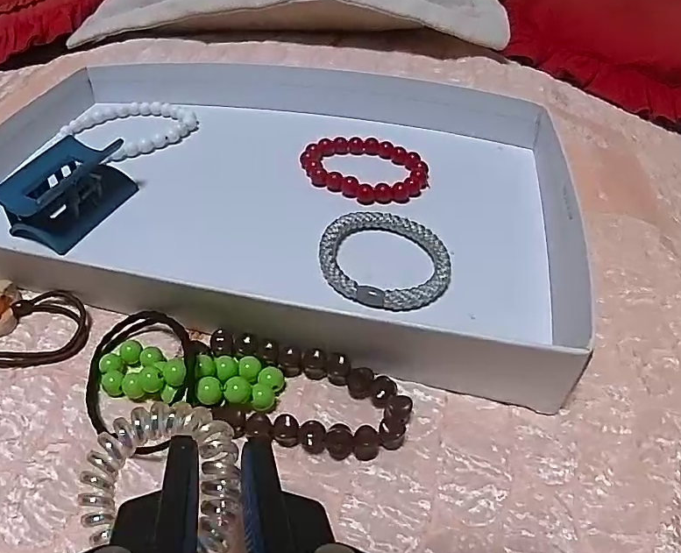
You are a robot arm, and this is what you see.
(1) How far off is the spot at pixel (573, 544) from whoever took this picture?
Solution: 15.0 cm
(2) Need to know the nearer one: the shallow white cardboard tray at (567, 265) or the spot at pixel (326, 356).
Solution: The spot at pixel (326, 356)
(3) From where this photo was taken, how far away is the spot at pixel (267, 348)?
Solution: 19.8 cm
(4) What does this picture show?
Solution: A shallow white box holding a blue claw clip, two beaded bracelets and a grey braided band sits on a pink cover, with more bands and beaded items beside it and a dark gripper in front.
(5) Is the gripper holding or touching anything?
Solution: The gripper's jaws are at the clear spiral coil band, with one jaw appearing to be inside its loop.
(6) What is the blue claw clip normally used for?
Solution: Holding hair in place
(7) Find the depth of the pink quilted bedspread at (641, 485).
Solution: 16.6 cm
